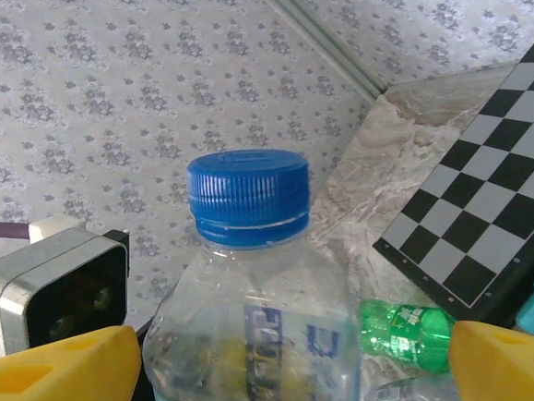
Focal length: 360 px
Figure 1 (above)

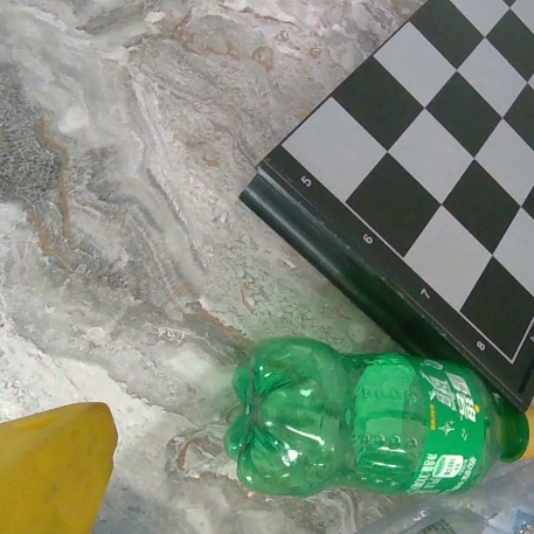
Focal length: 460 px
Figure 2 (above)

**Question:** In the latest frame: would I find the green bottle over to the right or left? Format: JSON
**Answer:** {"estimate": "right"}

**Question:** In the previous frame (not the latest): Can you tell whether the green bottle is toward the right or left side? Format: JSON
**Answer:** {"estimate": "right"}

